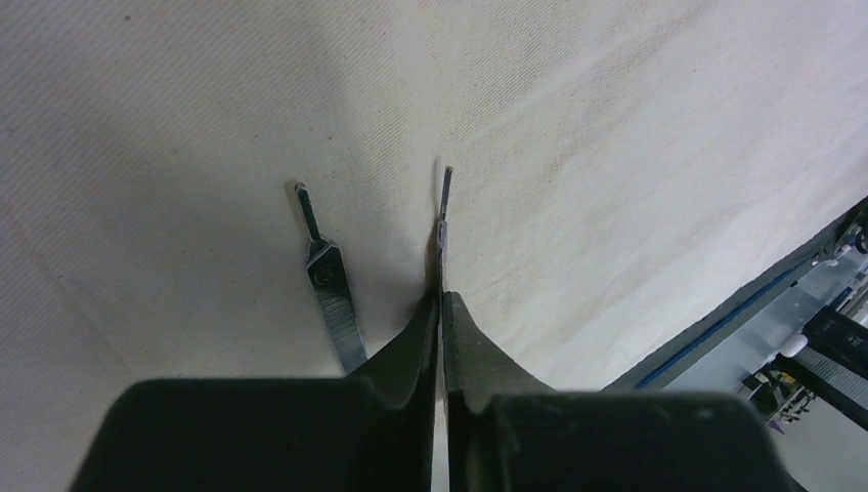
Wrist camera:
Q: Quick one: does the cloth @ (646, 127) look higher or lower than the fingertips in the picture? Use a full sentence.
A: In the picture, the cloth @ (646, 127) appears higher than the fingertips.
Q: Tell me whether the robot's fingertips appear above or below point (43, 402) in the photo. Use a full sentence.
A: In the photo, the robot's fingertips are above point (43, 402).
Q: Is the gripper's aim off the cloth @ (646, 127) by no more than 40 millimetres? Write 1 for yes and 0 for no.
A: 0
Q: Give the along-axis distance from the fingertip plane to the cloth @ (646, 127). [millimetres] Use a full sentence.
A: Measured along the approach axis, the fingertips are short of the cloth @ (646, 127) by 53 millimetres.
